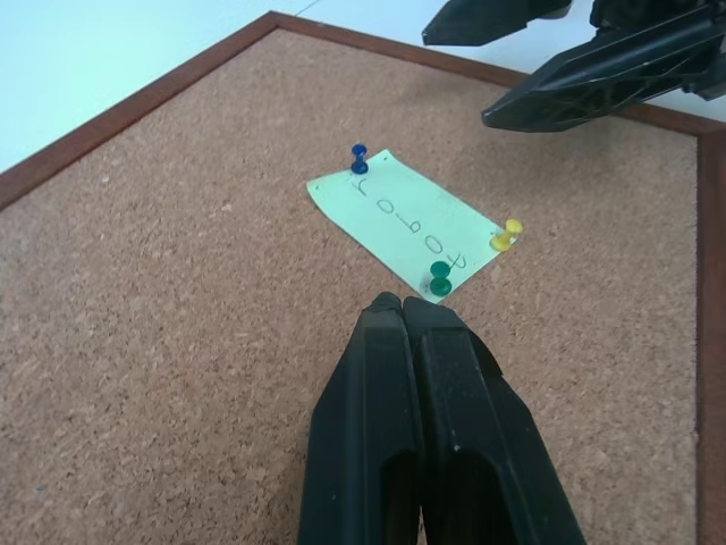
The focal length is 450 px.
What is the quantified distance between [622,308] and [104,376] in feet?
0.571

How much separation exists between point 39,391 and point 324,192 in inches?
4.72

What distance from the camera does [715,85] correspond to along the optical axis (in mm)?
163

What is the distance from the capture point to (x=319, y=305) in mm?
154

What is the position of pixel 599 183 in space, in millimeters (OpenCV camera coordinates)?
(109, -43, 203)

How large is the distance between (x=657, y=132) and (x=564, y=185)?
80 mm

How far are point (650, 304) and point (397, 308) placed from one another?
117 mm

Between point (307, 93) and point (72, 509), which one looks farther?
point (307, 93)

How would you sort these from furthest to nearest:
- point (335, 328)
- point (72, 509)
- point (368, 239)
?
point (368, 239), point (335, 328), point (72, 509)

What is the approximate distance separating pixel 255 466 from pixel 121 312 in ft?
0.235

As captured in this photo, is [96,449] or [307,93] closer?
[96,449]

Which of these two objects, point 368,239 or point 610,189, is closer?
point 368,239

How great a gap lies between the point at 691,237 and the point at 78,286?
23.9cm

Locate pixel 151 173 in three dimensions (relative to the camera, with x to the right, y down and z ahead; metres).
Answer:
(-0.093, -0.046, 0.196)

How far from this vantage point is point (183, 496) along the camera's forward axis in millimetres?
115

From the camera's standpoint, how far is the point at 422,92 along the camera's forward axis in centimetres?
24.7

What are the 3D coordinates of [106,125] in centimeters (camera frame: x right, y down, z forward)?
(-12.5, -7.4, 21.5)

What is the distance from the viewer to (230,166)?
0.200 meters

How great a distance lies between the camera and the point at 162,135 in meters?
0.214

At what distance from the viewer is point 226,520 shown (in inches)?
4.42

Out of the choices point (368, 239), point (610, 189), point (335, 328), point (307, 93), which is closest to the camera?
point (335, 328)

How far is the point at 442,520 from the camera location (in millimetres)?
62

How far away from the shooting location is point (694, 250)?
0.178 meters
